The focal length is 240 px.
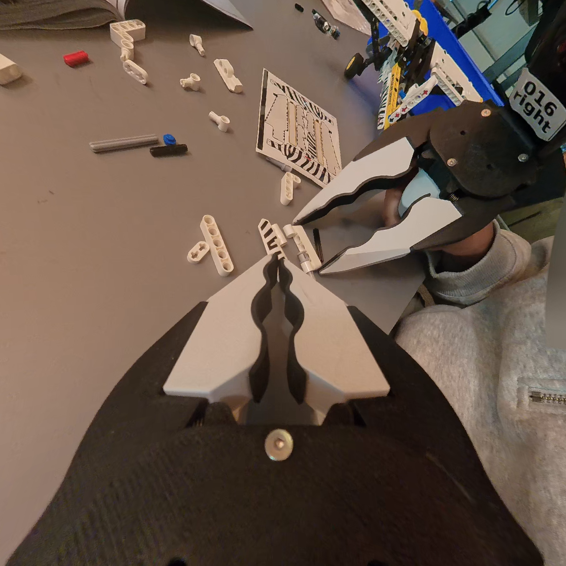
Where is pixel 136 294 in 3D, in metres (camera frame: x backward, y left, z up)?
(-0.119, 0.074, -0.006)

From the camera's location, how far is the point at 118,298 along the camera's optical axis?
0.115 metres

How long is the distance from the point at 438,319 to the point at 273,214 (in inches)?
8.03

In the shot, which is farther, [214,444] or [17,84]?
[17,84]

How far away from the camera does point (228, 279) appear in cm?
14.8

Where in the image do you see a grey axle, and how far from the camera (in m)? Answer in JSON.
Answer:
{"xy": [124, 142], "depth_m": 0.142}

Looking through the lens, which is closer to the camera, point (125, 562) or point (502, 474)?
point (125, 562)

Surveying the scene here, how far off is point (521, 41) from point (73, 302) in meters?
1.997

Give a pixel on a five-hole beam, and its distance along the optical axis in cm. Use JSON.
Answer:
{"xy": [217, 245], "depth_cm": 15.0}

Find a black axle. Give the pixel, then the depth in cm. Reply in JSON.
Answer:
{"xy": [318, 245], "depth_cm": 19.8}

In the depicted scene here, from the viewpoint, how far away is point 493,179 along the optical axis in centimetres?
15.8

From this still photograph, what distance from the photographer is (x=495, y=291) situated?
246 mm

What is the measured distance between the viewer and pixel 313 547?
38 mm

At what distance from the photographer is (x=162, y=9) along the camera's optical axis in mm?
211

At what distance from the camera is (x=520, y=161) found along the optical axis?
156 millimetres

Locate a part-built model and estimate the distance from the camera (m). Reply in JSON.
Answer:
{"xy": [407, 61], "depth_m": 0.301}

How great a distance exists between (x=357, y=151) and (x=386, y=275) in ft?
0.577

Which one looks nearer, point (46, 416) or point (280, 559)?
point (280, 559)

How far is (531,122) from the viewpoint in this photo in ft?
0.497

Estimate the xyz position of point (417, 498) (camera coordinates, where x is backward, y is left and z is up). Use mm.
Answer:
(-43, -24, -39)
